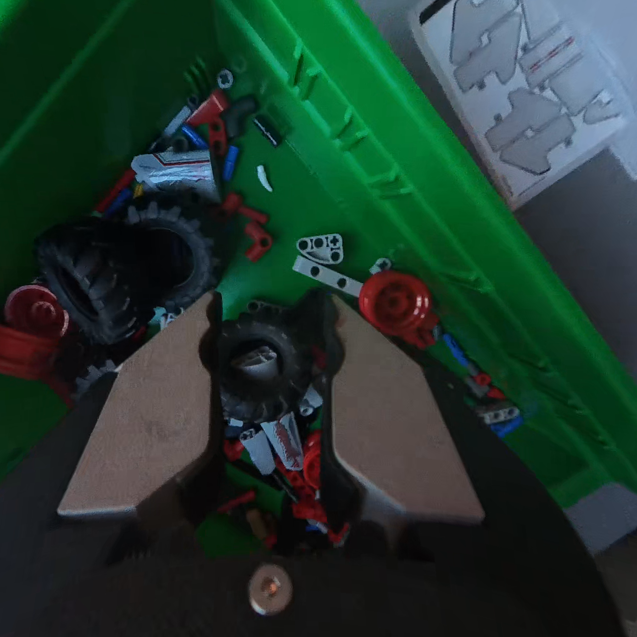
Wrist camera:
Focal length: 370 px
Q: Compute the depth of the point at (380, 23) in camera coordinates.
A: 18.3cm
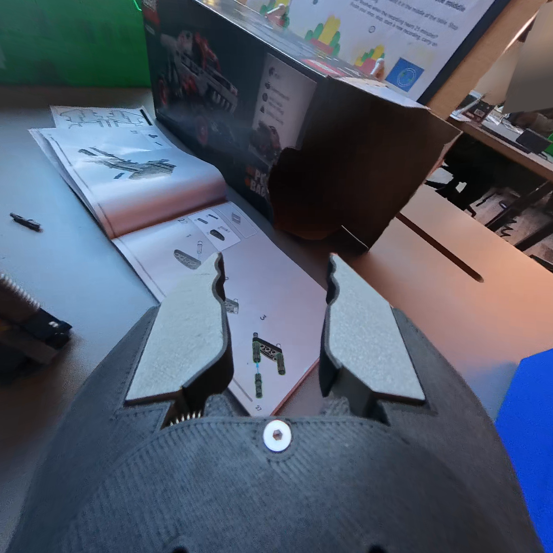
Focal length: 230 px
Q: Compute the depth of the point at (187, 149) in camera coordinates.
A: 31.9cm
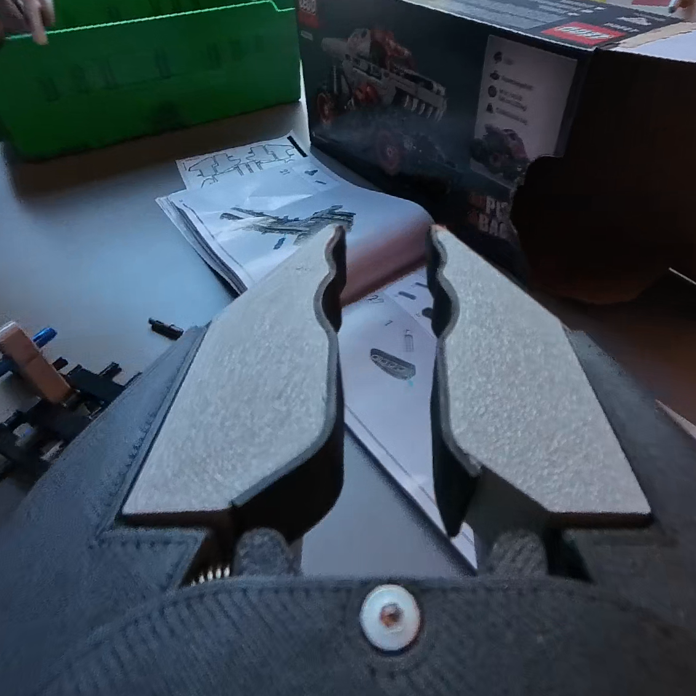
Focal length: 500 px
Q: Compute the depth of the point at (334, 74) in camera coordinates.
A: 35.7cm
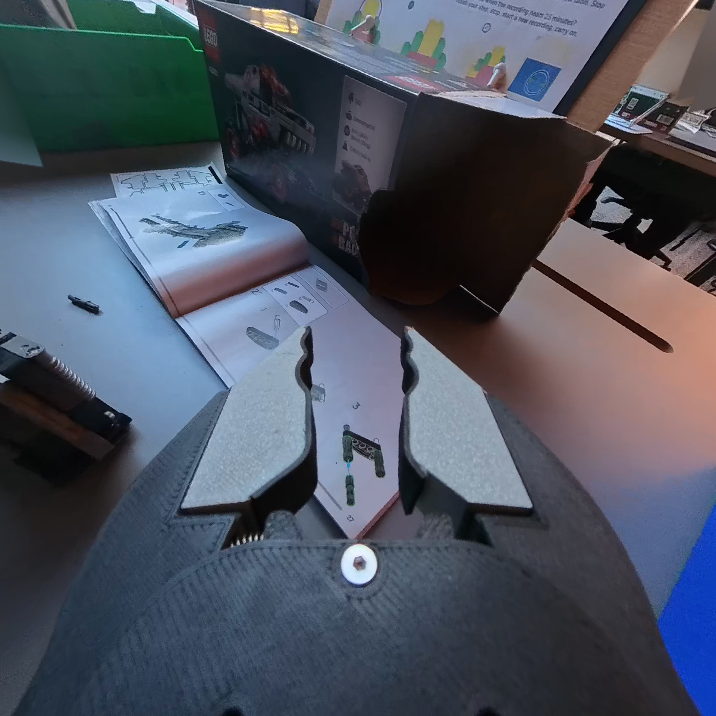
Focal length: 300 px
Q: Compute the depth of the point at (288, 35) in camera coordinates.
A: 21.5cm
